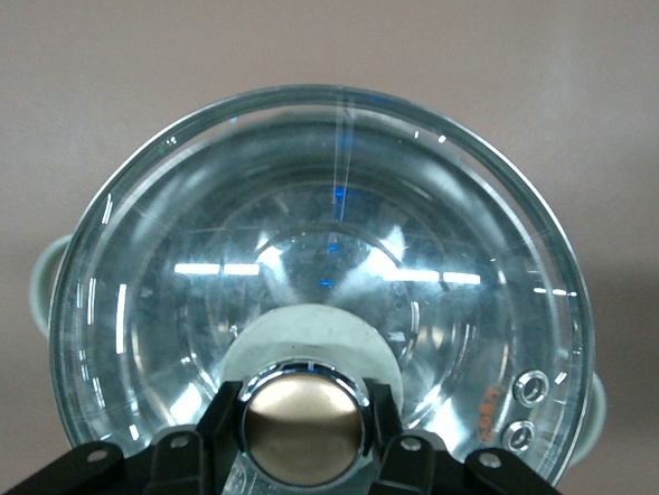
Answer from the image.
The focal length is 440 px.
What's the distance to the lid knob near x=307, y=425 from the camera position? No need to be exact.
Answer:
About 14 cm.
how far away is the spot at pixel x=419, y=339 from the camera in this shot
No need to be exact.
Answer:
About 22 cm.
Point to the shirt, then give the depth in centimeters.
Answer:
I'd need a view that shows the shirt, and this one doesn't.
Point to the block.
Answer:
I'd need a view that shows the block, and this one doesn't.
